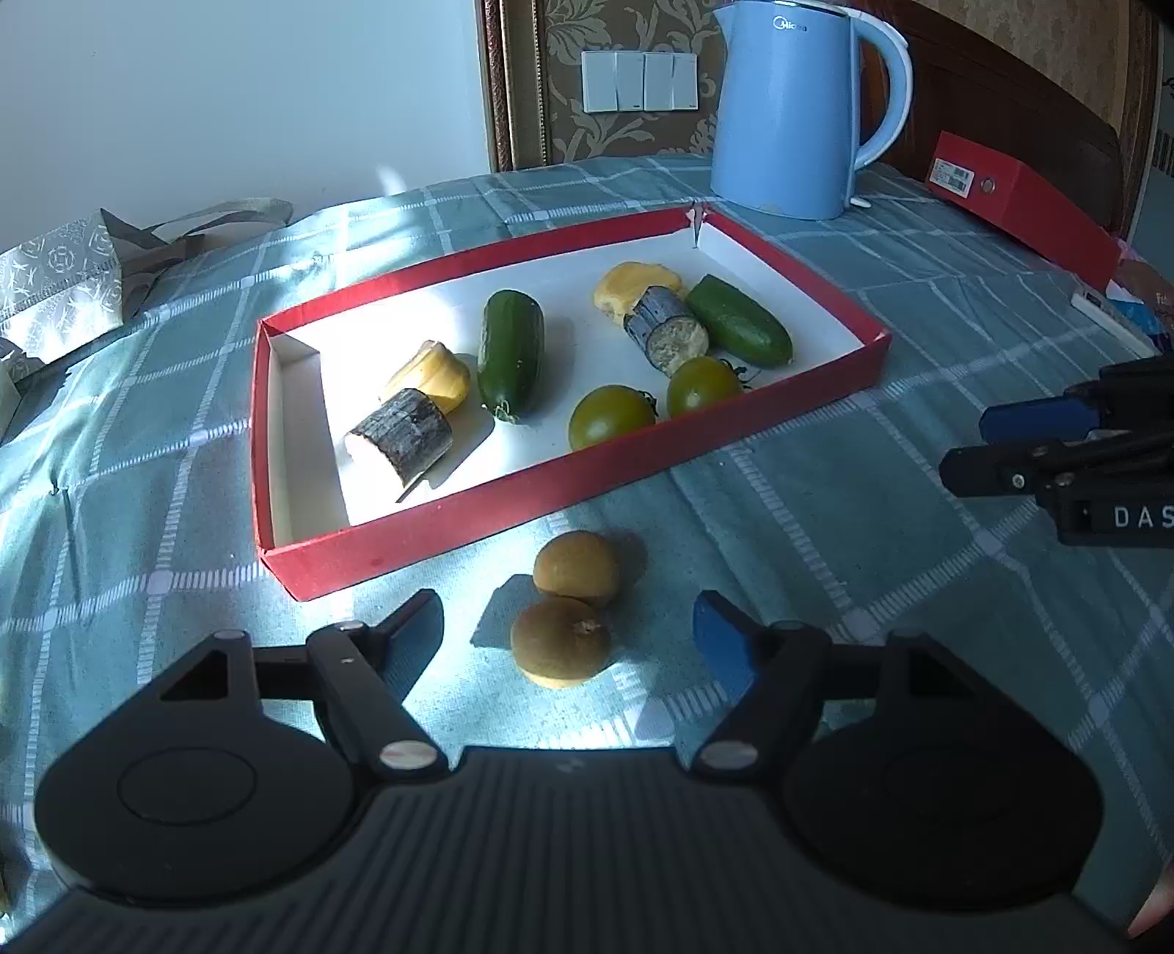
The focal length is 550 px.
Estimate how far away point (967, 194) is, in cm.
49.6
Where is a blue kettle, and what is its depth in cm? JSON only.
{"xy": [789, 153], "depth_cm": 43.1}
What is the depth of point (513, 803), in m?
0.05
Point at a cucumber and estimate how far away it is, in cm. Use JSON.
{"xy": [511, 332], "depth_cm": 25.4}
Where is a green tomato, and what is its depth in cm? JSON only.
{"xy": [609, 412], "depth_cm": 21.4}
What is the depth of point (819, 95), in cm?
38.8
